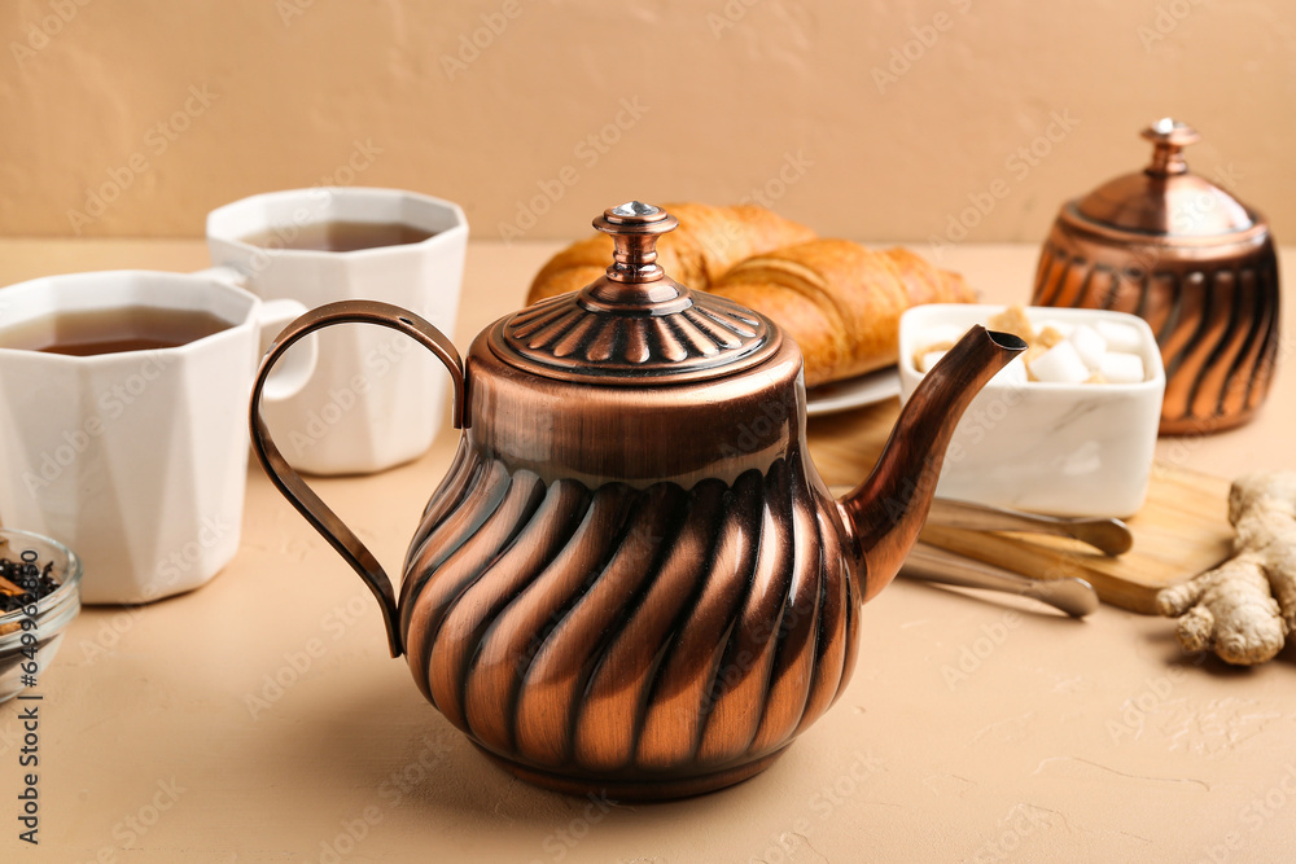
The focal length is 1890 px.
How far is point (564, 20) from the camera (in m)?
0.97
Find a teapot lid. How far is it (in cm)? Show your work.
Pixel: (634, 320)
Opposite edges: (491, 328), (771, 323)
Apparent span = √((771 − 491)² + (328 − 323)²) = 280 px
Actual span ≈ 7.2 cm
Distance from the camera = focal length × actual span ÷ apparent span = 1890 × 7.2 ÷ 280 = 48.6 cm
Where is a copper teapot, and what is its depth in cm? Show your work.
Pixel: (640, 529)
Opposite edges: (355, 570), (931, 487)
Apparent span = √((931 − 355)² + (570 − 487)²) = 582 px
Actual span ≈ 14.8 cm
Distance from the camera = focal length × actual span ÷ apparent span = 1890 × 14.8 ÷ 582 = 48.1 cm
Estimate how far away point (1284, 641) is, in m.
0.58
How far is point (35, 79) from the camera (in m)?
0.96
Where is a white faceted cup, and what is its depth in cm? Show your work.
Pixel: (355, 360)
Opposite edges: (327, 189), (381, 469)
Apparent span = √((381 − 327)² + (469 − 189)²) = 285 px
Actual span ≈ 10.0 cm
Distance from the camera = focal length × actual span ÷ apparent span = 1890 × 10.0 ÷ 285 = 66.3 cm
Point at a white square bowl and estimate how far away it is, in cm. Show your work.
Pixel: (1045, 425)
Opposite edges: (900, 363), (1151, 469)
Apparent span = √((1151 − 900)² + (469 − 363)²) = 272 px
Actual span ≈ 9.1 cm
Distance from the camera = focal length × actual span ÷ apparent span = 1890 × 9.1 ÷ 272 = 63.2 cm
